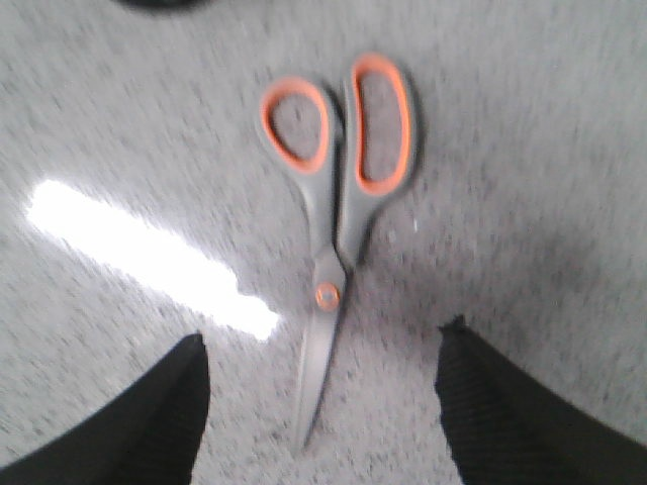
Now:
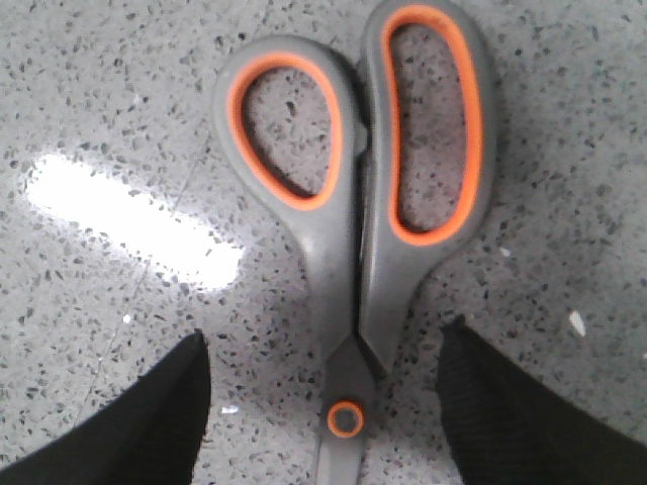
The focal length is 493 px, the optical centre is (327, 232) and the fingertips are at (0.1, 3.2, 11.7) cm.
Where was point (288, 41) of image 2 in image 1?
[298, 78]
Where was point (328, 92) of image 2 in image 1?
[320, 105]
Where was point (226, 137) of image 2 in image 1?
[260, 129]
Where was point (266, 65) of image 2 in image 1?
[284, 91]
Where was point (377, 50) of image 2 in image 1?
[350, 81]
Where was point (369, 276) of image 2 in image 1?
[342, 212]
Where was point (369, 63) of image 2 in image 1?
[345, 89]
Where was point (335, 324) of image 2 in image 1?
[321, 238]
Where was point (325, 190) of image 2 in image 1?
[316, 159]
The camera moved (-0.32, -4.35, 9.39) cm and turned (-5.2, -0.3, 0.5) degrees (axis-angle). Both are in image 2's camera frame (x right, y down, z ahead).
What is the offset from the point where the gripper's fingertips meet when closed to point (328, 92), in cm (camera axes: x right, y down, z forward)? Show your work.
Match in image 1: (320, 105)
Lens distortion: small
With the camera's turn undone = (320, 105) rotated by (5.2, 0.3, -0.5) degrees = (321, 56)
Parallax in y = 56 - 92 = -36 px
Pixels from centre = 56 - 232 = -176 px
Depth = (focal length · move down - pixels from centre · move ahead) / parallax = (493 · (-4.35) - (-176) · 9.39) / (-36) = (-2144.55 - (-1652.64)) / (-36) = -491.91 / (-36) = 13.7 cm
Right of the camera = (x - centre x) · depth / focal length = (328 - 327) · 13.7 / 493 = 0.0 cm
Down from the camera = (y - centre y) · depth / focal length = (92 - 232) · 13.7 / 493 = -3.9 cm
Offset = (right, down, depth) - fingertips = (0.0, -3.9, 13.7) - (0.1, 3.2, 11.7) = (-0.1, -7.1, 2.0) cm
Between the fingers? no
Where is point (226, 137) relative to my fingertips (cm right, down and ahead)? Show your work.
Match in image 1: (260, 129)
Lens distortion: small
With the camera's turn undone = (260, 129) rotated by (5.2, 0.3, -0.5) degrees = (260, 82)
Parallax in y = 82 - 137 = -55 px
Pixels from centre = 82 - 232 = -150 px
Depth = (focal length · move down - pixels from centre · move ahead) / parallax = (493 · (-4.35) - (-150) · 9.39) / (-55) = (-2144.55 - (-1408.5)) / (-55) = -736.05 / (-55) = 13.4 cm
Right of the camera = (x - centre x) · depth / focal length = (226 - 327) · 13.4 / 493 = -2.7 cm
Down from the camera = (y - centre y) · depth / focal length = (137 - 232) · 13.4 / 493 = -2.6 cm
Offset = (right, down, depth) - fingertips = (-2.7, -2.6, 13.4) - (0.1, 3.2, 11.7) = (-2.8, -5.8, 1.7) cm
Between the fingers? no
